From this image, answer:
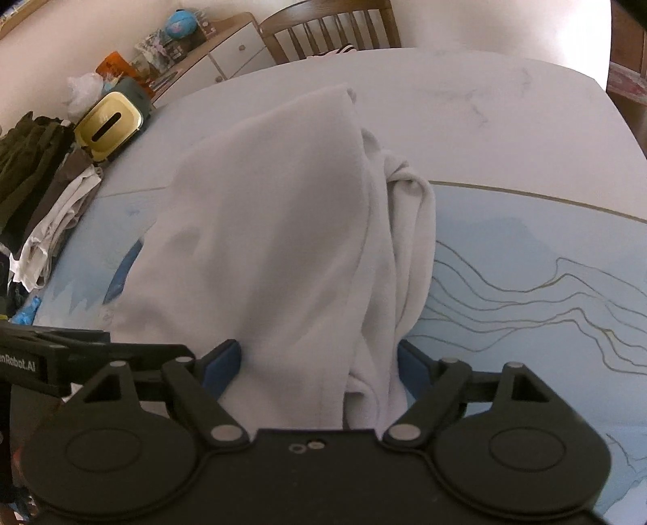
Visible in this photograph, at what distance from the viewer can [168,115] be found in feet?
1.821

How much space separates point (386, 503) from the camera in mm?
38

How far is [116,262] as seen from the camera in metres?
0.343

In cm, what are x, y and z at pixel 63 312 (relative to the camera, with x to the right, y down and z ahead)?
(-39.7, 5.4, 36.8)

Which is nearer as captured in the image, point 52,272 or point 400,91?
point 400,91

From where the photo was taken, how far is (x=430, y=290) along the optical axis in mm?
176

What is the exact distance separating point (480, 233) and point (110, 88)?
2.507ft

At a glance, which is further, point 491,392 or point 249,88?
point 249,88

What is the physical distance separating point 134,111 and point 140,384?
0.703 m

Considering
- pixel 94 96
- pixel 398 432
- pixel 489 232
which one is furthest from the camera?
pixel 94 96

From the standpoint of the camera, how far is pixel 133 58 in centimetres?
79.9

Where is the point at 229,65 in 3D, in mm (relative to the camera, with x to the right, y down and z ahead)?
(-295, -744, 858)

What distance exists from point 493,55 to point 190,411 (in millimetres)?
451

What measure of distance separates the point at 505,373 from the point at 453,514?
0.053m

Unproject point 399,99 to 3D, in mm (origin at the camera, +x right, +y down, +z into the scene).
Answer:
(88, -185, 272)

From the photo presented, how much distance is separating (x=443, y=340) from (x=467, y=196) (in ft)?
0.345

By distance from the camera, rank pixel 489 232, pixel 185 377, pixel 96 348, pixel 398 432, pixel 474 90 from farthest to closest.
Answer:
pixel 474 90 > pixel 489 232 > pixel 96 348 > pixel 185 377 > pixel 398 432

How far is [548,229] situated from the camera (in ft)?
0.521

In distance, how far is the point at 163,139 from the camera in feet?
1.582

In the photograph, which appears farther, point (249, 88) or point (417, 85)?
point (249, 88)

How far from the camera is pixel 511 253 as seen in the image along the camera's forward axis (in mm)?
165

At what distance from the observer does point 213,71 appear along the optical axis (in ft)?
2.664

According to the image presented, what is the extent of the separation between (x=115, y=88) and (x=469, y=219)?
727mm
